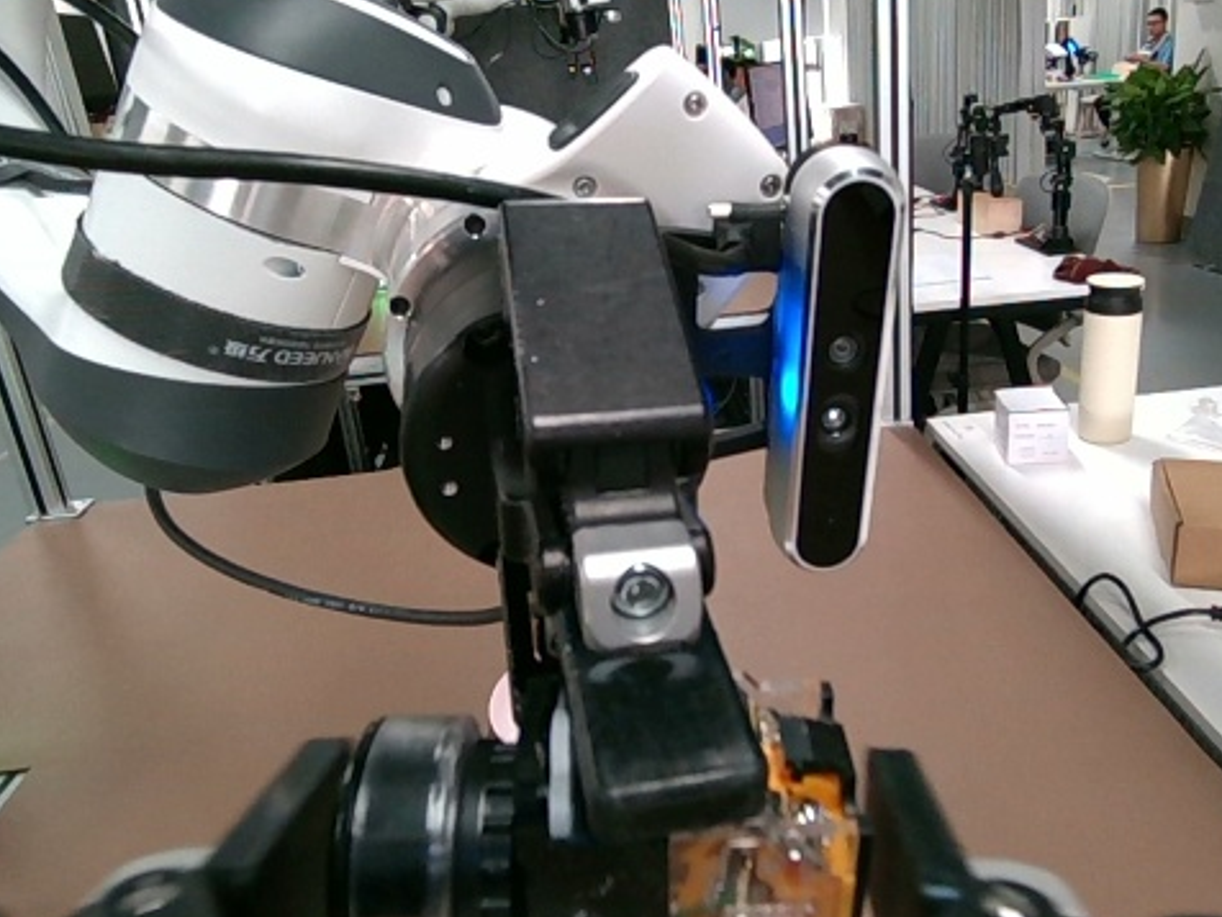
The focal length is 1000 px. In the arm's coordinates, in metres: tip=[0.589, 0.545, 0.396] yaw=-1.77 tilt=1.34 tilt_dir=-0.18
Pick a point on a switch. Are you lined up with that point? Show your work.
Switch: at (766, 892)
Going straight down, the gripper lands at: (618, 779)
Error right in the picture ≈ 0.023 m
Error up in the picture ≈ -0.013 m
Picture right, in the arm's axes = (cos(yaw), sin(yaw)) = (cos(-1.77), sin(-1.77)) = (-0.198, -0.980)
Picture up, in the arm's axes = (-sin(yaw), cos(yaw)) = (0.980, -0.198)
Move = error right × picture right + error up × picture up = 0.023 × (-0.198, -0.980) + (-0.013) × (0.980, -0.198) = (-0.017, -0.020) m
Target = tip + move = (0.589, 0.545) + (-0.017, -0.020) = (0.572, 0.525) m
Distance to move = √((-0.017)² + (-0.020)²) = 0.026 m
Lined up (within 0.02 m)? 0.026 ≥ 0.02, so no
